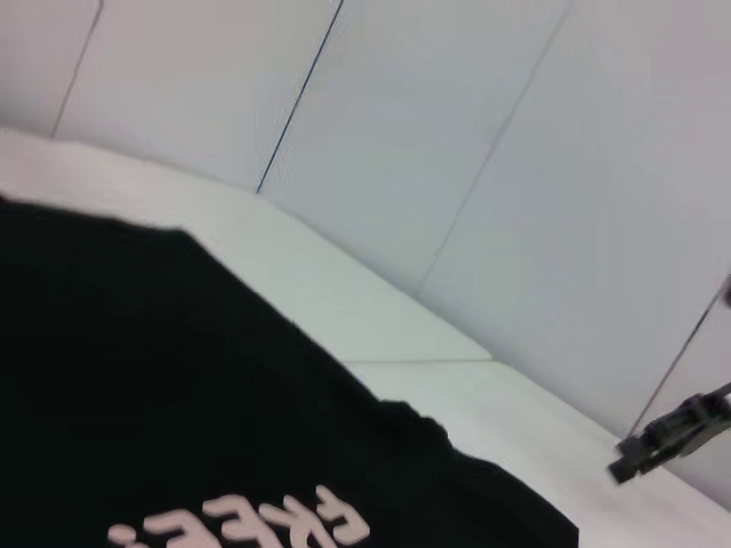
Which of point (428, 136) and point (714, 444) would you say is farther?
point (428, 136)

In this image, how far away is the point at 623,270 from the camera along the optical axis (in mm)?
950

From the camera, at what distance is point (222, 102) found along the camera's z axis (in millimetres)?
1131

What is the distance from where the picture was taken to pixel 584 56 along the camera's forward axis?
3.243 feet

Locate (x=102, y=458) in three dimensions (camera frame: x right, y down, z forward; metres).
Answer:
(-0.142, 0.101, 0.391)

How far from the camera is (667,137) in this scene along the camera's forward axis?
3.043 feet

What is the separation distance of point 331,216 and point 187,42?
35.5 centimetres

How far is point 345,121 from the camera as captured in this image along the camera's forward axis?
3.880 feet

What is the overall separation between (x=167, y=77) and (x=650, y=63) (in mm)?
686

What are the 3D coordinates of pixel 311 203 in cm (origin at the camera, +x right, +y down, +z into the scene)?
(-8.2, -13.1, 121.7)

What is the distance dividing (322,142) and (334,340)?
1.794 feet

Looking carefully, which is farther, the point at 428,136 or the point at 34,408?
the point at 428,136

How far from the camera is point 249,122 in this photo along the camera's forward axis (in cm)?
118.6

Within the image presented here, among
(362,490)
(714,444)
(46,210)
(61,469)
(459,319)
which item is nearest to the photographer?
(61,469)

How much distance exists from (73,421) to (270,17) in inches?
33.88

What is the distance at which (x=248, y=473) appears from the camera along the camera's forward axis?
0.443 m

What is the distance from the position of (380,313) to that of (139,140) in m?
0.466

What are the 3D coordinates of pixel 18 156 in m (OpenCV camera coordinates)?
(-0.399, -0.143, 0.828)

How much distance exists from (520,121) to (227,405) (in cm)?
70.1

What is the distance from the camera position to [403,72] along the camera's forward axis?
113.0 centimetres

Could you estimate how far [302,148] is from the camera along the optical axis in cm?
122.5

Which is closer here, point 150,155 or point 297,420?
point 297,420

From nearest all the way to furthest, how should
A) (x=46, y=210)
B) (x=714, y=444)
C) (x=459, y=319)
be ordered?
(x=46, y=210) → (x=714, y=444) → (x=459, y=319)
